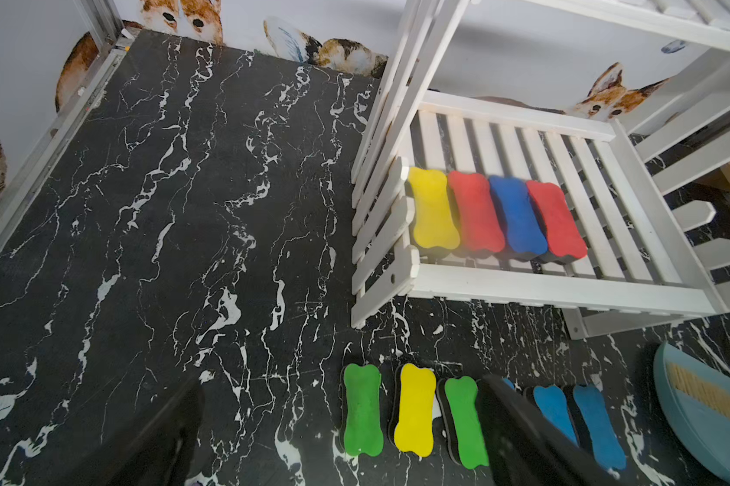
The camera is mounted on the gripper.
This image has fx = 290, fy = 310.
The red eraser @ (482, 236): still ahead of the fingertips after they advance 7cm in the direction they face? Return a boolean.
true

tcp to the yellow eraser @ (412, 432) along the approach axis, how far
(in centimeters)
10.2cm

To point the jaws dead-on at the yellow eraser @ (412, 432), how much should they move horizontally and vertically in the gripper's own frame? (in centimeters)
right 6.8cm, down 20.1cm

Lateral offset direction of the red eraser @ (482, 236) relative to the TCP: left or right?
right

